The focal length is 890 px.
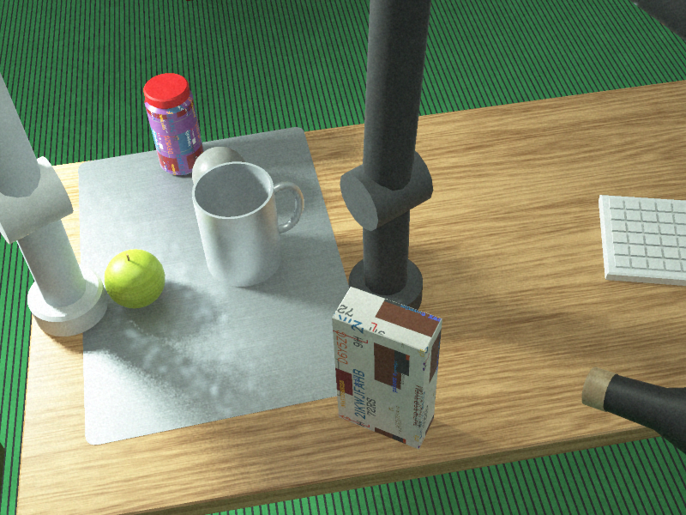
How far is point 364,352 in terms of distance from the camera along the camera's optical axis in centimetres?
81.0

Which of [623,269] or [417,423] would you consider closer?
[417,423]

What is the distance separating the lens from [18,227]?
868 millimetres

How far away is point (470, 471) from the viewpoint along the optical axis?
163.6cm

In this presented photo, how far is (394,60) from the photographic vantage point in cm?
73.2

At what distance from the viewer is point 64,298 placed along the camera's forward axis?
3.206 feet

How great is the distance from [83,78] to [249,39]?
1.573 feet

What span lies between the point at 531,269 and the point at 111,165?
0.569m

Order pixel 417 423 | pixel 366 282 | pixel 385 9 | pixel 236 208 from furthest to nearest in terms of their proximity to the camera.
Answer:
pixel 236 208, pixel 366 282, pixel 417 423, pixel 385 9

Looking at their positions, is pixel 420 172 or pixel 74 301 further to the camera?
pixel 74 301

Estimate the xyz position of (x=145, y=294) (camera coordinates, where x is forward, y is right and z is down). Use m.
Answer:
(0.991, -0.221, 0.042)

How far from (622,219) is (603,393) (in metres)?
0.467

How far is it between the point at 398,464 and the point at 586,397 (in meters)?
0.276

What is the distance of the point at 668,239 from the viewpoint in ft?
3.436

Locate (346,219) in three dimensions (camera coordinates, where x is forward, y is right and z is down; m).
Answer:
(1.110, 0.005, -0.048)

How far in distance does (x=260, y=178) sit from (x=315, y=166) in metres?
0.170

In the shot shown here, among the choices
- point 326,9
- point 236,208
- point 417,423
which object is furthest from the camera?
point 326,9

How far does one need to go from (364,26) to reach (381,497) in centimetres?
147.5

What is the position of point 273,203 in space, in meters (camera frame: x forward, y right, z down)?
(0.994, -0.077, -0.060)

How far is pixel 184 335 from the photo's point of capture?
0.998 m

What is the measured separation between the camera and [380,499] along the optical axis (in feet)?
5.265

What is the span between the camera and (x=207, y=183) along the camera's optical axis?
3.334 feet

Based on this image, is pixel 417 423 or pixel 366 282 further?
pixel 366 282
